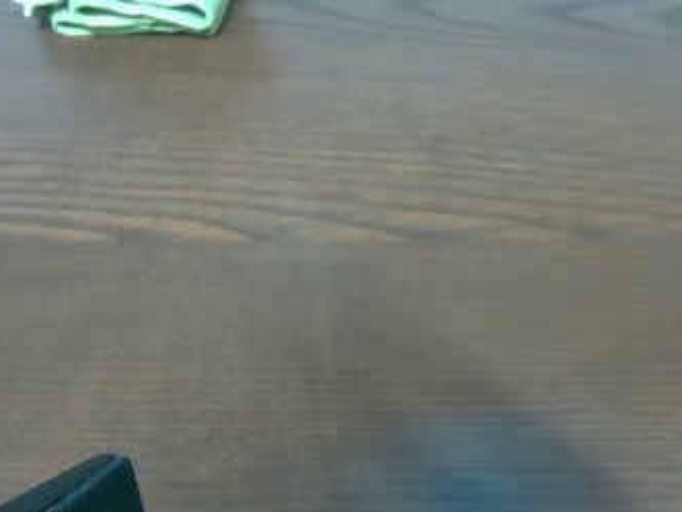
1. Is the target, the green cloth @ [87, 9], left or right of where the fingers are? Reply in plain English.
The green cloth @ [87, 9] lies to the gripper's left.
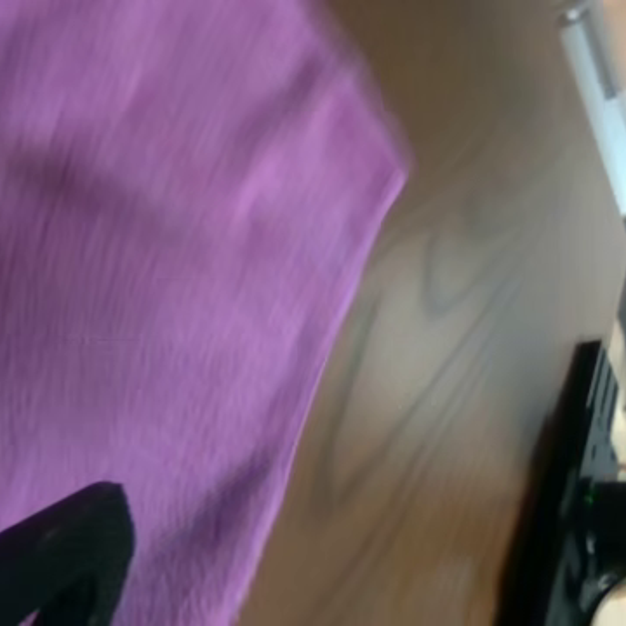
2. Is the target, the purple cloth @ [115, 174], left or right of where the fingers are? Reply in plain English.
The purple cloth @ [115, 174] lies to the gripper's left.
